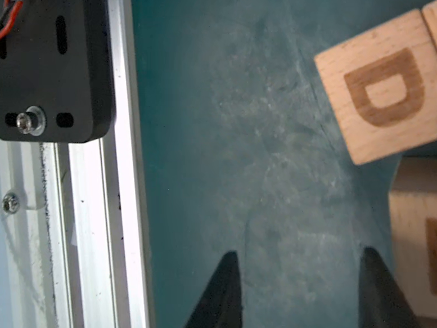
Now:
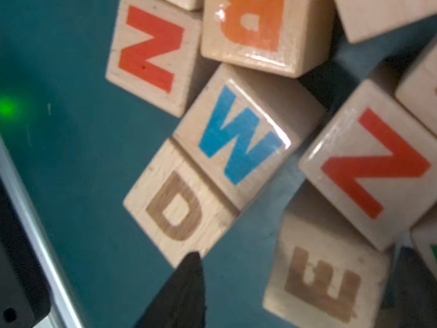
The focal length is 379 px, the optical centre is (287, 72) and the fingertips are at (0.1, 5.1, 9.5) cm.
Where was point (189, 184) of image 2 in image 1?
[420, 70]
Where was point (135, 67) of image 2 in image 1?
out of view
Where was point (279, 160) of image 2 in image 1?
out of view
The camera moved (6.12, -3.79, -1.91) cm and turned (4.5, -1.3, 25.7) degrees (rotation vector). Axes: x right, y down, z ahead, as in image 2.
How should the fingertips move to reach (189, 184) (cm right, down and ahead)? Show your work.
Same point in image 1: (420, 70)
Lens distortion: small
Without the rotation = (420, 70) rotated by (-4.5, 1.3, -25.7) degrees = (421, 39)
Disparity in x = 421 - 189 = 232 px
Pixels from centre = 421 - 287 = 134 px
Depth = (focal length * move right - pixels from centre * move ahead) / disparity = (379 * 6.12 - 134 * (-1.91)) / 232 = (2319.48 - (-255.94)) / 232 = 2575.42 / 232 = 11.1 cm
Right of the camera ≈ -2.9 cm
Down from the camera ≈ 3.1 cm
Offset = (right, down, depth) - fingertips = (-2.9, 3.1, 11.1) - (0.1, 5.1, 9.5) = (-3.0, -2.0, 1.6) cm
Between the fingers? no
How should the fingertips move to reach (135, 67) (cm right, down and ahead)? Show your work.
Same point in image 1: out of view, so can't triangulate
Depth by eye ≈ 11.3 cm
Right of the camera = (x - centre x) * depth / focal length = (135 - 287) * 11.3 / 379 = -4.5 cm
Down from the camera = (y - centre y) * depth / focal length = (67 - 72) * 11.3 / 379 = -0.1 cm
Offset = (right, down, depth) - fingertips = (-4.5, -0.1, 11.3) - (0.1, 5.1, 9.5) = (-4.6, -5.2, 1.8) cm
Between the fingers? no
